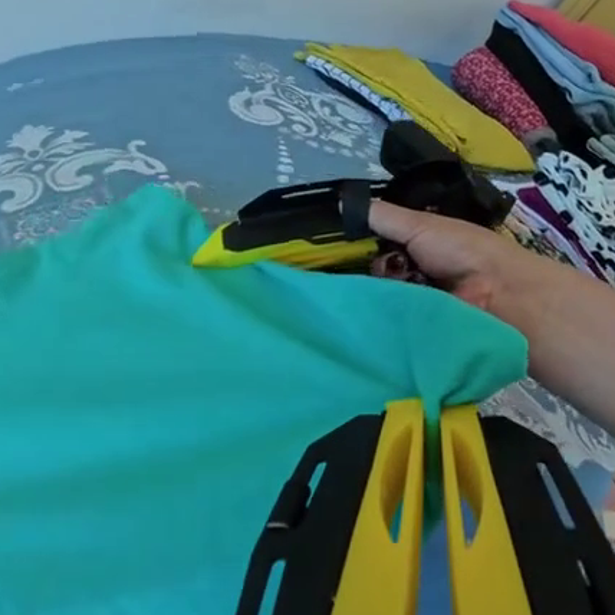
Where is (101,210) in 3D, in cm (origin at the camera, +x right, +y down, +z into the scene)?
(-21.5, -10.7, 40.3)

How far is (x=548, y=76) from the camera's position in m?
0.841

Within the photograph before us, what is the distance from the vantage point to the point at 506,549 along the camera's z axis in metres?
0.060

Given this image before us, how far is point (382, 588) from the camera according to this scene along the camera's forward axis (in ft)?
0.196

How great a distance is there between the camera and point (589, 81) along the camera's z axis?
75.4cm

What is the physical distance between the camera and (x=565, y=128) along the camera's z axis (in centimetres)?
85.0

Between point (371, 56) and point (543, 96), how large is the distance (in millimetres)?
454

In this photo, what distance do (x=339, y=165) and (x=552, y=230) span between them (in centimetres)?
30.5

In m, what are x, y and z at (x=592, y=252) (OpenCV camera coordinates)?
(0.361, -0.094, 0.442)

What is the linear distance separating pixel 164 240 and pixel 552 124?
98.2 centimetres

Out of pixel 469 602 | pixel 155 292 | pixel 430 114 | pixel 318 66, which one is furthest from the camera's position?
pixel 318 66

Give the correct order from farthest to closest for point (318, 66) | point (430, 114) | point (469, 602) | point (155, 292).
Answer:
point (318, 66)
point (430, 114)
point (155, 292)
point (469, 602)

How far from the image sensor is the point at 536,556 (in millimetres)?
57

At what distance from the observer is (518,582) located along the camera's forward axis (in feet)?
0.173

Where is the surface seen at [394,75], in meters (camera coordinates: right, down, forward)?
(0.141, -0.476, 0.758)

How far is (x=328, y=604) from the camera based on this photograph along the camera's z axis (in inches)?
2.32

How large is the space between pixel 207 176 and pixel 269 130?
15.8 centimetres

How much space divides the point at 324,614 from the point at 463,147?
68.6cm

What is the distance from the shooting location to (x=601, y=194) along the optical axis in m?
0.474

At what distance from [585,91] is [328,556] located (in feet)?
3.632

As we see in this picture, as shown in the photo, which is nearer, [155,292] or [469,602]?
[469,602]

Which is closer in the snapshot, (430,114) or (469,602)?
(469,602)
